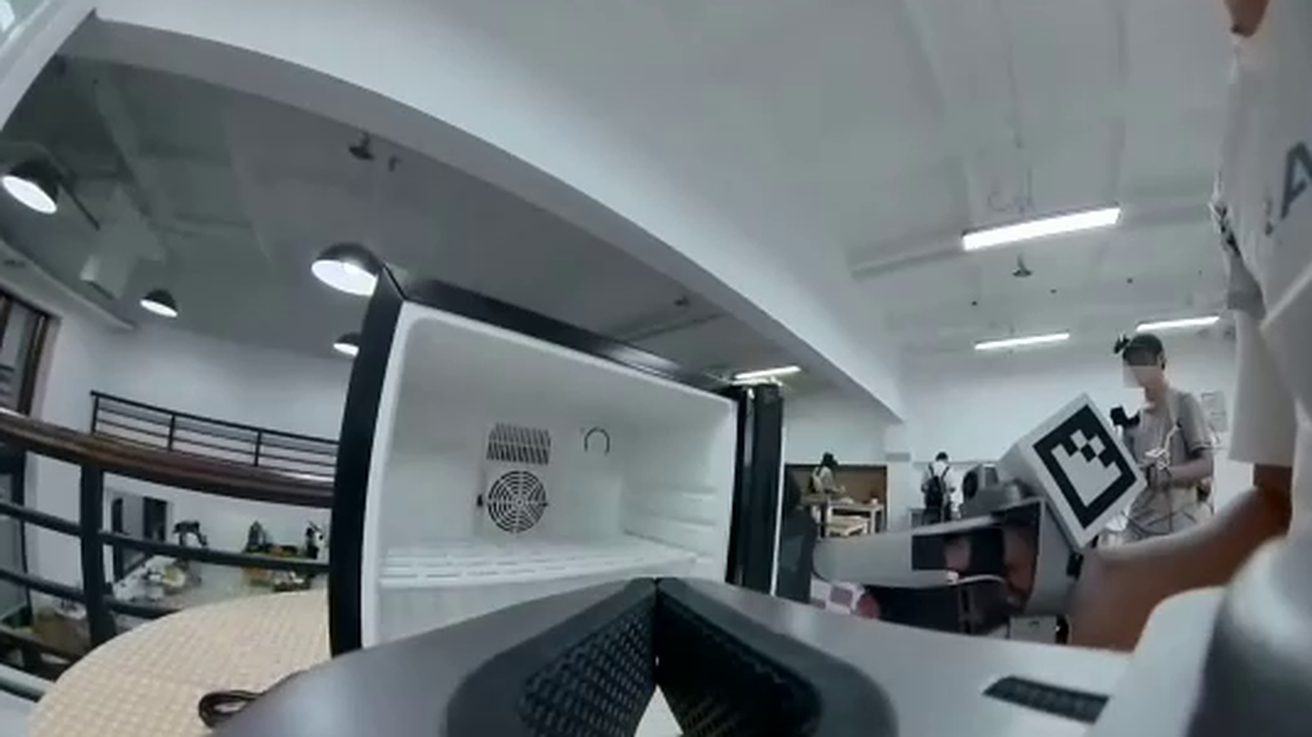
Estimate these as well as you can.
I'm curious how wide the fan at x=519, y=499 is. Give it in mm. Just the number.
83
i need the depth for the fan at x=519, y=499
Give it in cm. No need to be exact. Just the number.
46
